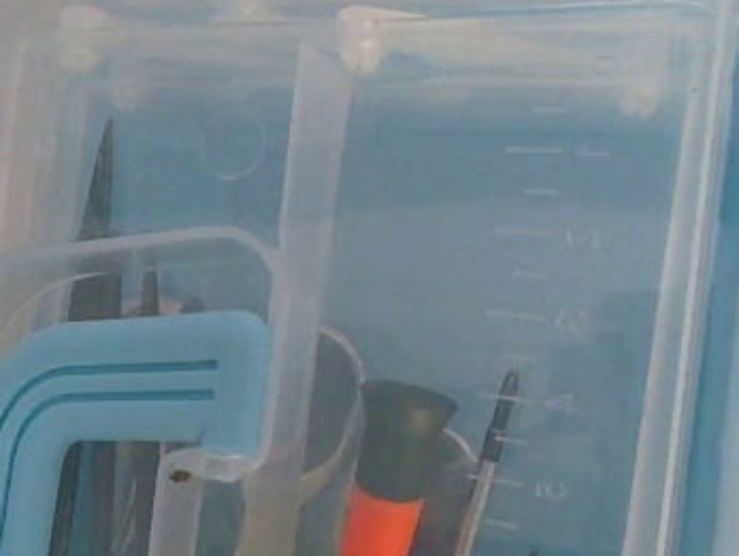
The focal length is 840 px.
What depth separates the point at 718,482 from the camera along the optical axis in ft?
0.418

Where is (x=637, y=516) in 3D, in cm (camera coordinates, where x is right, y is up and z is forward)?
(3.9, -3.5, 12.5)

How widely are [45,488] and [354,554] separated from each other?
5.0 centimetres

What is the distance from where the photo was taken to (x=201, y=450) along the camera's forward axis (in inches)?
4.52

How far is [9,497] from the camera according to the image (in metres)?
0.125

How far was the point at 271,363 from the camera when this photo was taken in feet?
0.383

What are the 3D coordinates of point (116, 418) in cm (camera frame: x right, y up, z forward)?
(-3.8, -2.1, 12.1)

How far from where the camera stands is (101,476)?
13.4 cm

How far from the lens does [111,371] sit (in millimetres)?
122

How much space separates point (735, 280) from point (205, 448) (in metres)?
0.083

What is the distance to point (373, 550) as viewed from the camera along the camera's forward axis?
133mm

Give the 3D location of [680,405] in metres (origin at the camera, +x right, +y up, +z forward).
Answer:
(0.045, -0.019, 0.126)

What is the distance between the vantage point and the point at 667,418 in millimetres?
126

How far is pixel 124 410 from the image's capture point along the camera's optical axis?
0.121 meters
